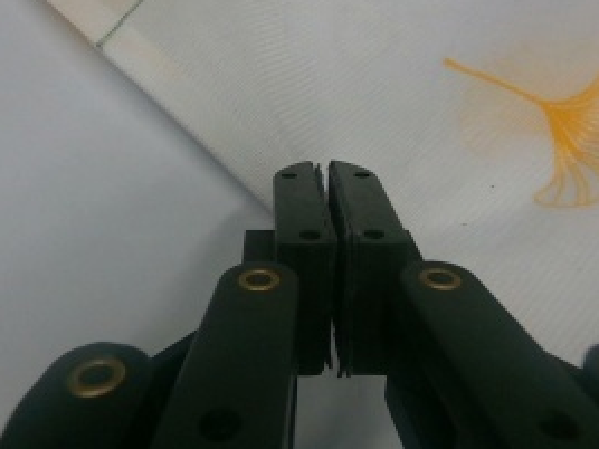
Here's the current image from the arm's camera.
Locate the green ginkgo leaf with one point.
I'd need a view that shows the green ginkgo leaf, and this one doesn't.
